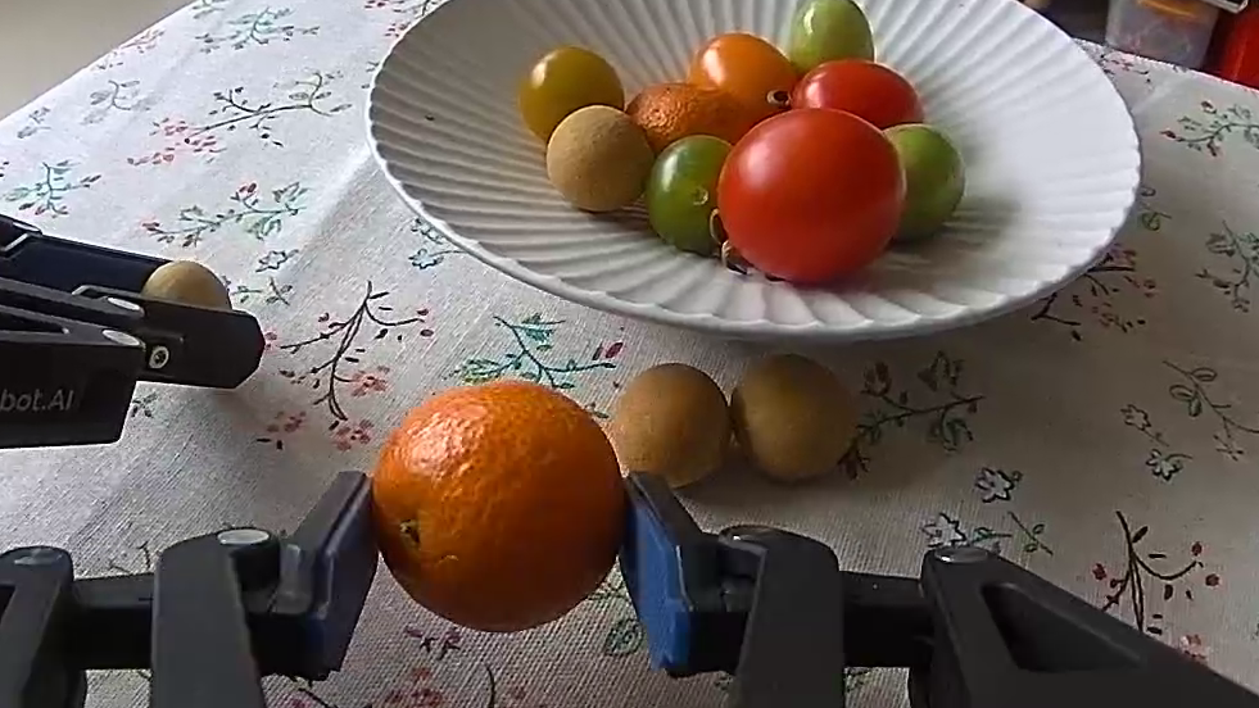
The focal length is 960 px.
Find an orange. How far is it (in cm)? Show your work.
Location: (499, 486)
Opposite edges: (499, 381), (499, 630)
Apparent size = 630 - 381 = 249 px
Physical size ~ 3.4 cm
Distance from the camera = focal length * physical size / apparent size = 960 * 3.4 / 249 = 13.1 cm
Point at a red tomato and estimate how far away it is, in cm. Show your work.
Location: (813, 185)
Opposite edges: (811, 109), (811, 284)
Apparent size = 284 - 109 = 175 px
Physical size ~ 3.6 cm
Distance from the camera = focal length * physical size / apparent size = 960 * 3.6 / 175 = 19.7 cm
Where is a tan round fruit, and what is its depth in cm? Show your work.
Location: (670, 422)
Opposite edges: (617, 404), (729, 442)
Apparent size = sqrt((729 - 617)**2 + (442 - 404)**2) = 118 px
Physical size ~ 2.4 cm
Distance from the camera = focal length * physical size / apparent size = 960 * 2.4 / 118 = 19.5 cm
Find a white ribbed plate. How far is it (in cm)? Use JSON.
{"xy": [1049, 145], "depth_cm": 22.4}
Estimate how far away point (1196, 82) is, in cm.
29.7
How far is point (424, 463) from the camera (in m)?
0.125
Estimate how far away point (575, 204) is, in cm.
23.8
